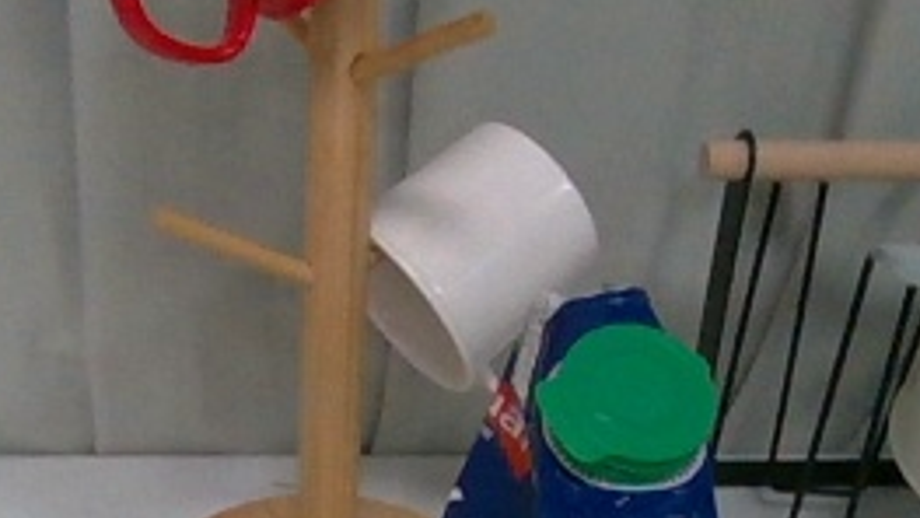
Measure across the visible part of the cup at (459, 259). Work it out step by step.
True size ≈ 8.2 cm
Edge pixels: (382, 334), (556, 166)
Size in pixels = √((556 − 382)² + (334 − 166)²) = 242 px
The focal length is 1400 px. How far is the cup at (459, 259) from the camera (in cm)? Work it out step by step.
Distance from the camera = focal length × true size ÷ size in pixels = 1400 × 8.2 ÷ 242 = 47.4 cm
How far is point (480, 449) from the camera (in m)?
0.344
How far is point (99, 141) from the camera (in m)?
0.518
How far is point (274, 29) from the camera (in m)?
0.496
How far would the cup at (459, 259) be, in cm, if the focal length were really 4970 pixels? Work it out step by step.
Distance from the camera = focal length × true size ÷ size in pixels = 4970 × 8.2 ÷ 242 = 168.4 cm
